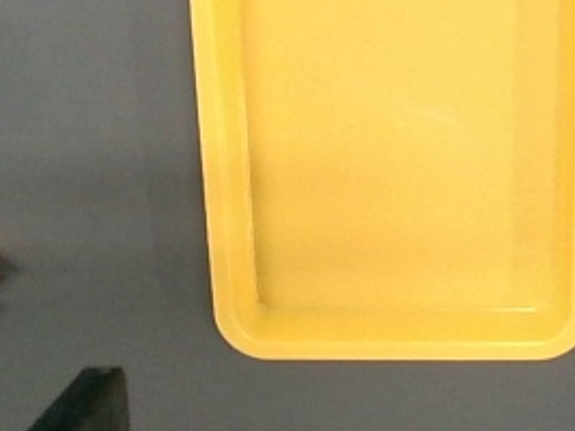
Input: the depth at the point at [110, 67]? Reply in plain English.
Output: The point at [110, 67] appears at a camera distance of 0.599 m.
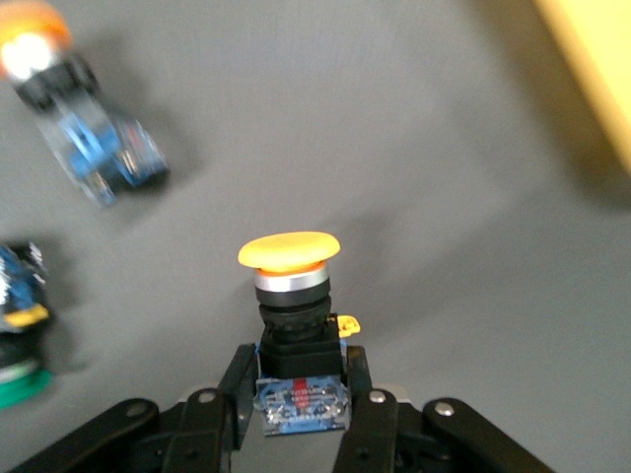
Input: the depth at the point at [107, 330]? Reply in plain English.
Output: The point at [107, 330] appears at a camera distance of 0.210 m.
